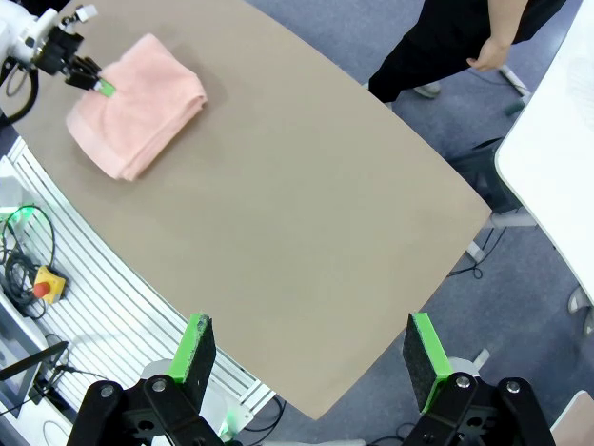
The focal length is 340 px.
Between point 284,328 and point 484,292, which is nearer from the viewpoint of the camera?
point 284,328

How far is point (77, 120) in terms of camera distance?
56.8cm

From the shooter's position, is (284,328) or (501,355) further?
(501,355)

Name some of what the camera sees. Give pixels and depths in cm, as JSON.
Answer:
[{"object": "towel", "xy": [136, 105], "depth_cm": 58.0}]

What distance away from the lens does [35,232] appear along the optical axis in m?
0.780

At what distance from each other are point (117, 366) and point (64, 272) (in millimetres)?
294

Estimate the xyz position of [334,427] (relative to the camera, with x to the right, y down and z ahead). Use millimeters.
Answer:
(198, 1078, 1591)

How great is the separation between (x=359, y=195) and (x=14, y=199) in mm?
925

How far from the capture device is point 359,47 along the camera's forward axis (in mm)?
1587

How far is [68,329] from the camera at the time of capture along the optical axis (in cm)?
78.0

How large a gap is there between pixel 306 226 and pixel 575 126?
2.599 ft

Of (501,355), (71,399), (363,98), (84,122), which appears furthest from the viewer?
(501,355)

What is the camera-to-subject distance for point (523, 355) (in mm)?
1586

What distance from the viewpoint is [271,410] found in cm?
153.4

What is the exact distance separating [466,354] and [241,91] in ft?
5.502

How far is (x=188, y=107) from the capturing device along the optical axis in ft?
1.973

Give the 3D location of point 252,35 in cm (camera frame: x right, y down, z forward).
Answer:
(-9.7, -41.2, 67.6)

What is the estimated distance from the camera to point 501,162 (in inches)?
26.91
